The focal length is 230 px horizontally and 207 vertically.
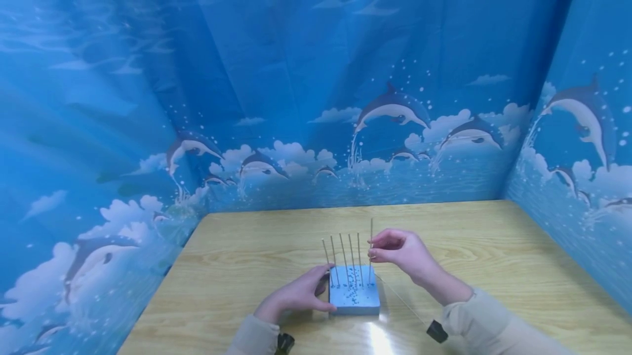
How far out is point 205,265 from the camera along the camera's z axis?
2.094ft

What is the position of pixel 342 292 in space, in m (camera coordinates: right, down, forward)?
(0.054, 0.266, 0.490)

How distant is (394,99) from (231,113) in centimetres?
41.7

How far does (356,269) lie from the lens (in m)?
0.537

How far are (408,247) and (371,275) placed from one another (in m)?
0.159

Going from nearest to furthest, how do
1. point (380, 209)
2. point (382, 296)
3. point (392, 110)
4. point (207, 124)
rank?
1. point (382, 296)
2. point (392, 110)
3. point (207, 124)
4. point (380, 209)

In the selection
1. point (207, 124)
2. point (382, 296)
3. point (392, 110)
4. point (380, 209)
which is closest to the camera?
point (382, 296)

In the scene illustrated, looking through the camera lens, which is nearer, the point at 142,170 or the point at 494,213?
the point at 142,170

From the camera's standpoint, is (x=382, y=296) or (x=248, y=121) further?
(x=248, y=121)

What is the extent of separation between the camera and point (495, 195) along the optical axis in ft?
2.423

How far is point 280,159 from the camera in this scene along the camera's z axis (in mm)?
665

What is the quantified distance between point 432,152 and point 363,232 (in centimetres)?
31.9

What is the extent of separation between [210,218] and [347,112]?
0.583 meters

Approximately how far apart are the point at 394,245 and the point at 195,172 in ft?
1.964

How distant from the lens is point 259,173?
70.8 centimetres

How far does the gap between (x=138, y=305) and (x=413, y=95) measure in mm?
845

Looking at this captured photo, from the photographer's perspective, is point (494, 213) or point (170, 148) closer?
point (170, 148)

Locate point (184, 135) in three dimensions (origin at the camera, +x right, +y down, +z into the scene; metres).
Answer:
(-0.369, -0.131, 0.654)

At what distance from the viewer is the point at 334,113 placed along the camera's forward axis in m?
0.580

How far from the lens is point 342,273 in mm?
522

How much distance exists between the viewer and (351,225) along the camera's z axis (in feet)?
2.302

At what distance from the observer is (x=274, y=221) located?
0.744m

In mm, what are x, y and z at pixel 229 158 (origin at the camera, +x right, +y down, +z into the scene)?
(-262, -66, 701)
